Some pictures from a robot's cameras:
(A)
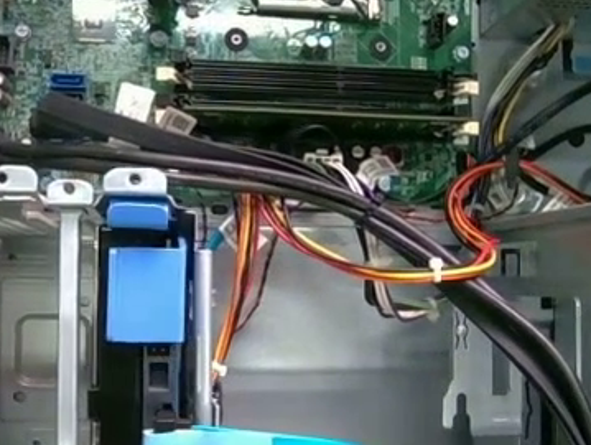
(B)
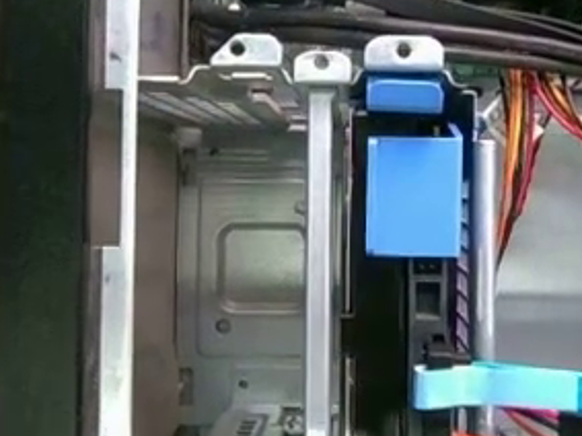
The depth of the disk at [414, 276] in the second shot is 0.18 m.
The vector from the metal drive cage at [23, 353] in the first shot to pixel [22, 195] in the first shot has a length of 0.16 m.
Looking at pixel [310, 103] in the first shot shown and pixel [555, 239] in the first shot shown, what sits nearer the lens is pixel [555, 239] in the first shot shown.
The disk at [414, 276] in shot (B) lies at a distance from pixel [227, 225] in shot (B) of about 0.16 m.
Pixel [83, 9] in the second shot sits 0.16 m from the camera.
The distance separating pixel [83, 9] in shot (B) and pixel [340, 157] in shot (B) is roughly 0.06 m.
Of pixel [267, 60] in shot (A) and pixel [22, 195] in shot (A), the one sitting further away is pixel [267, 60] in shot (A).
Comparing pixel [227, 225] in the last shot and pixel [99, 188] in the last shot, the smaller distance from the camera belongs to pixel [99, 188] in the last shot.
